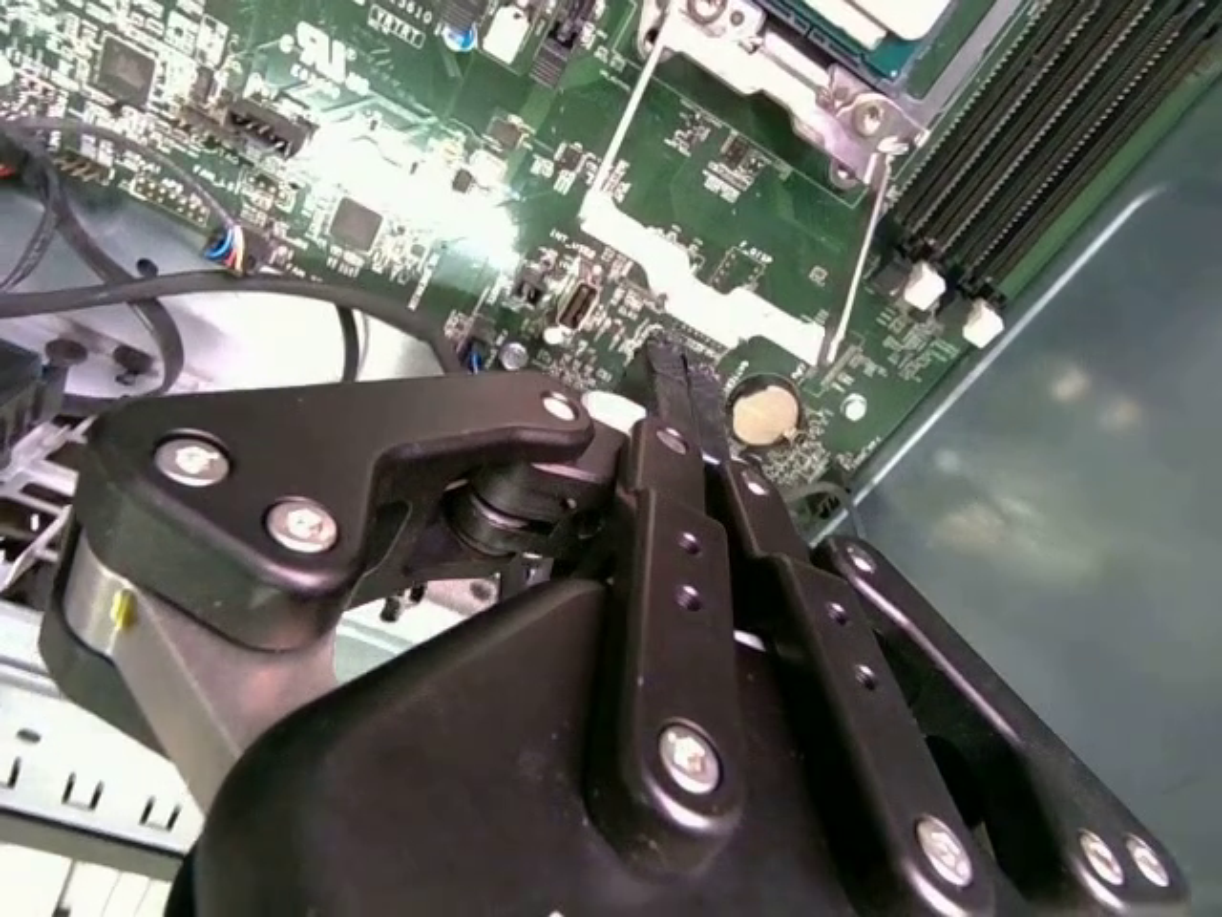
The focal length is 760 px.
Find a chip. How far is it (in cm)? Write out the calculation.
Pixel: (125, 77)
Edges: (118, 102), (131, 49)
Apparent size = √((131 − 118)² + (102 − 49)²) = 55 px
Actual size ≈ 1.3 cm
Depth = focal length × actual size ÷ apparent size = 760 × 1.3 ÷ 55 = 18.0 cm
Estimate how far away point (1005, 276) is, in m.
0.20
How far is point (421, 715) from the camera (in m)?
0.06
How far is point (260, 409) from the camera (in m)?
0.08
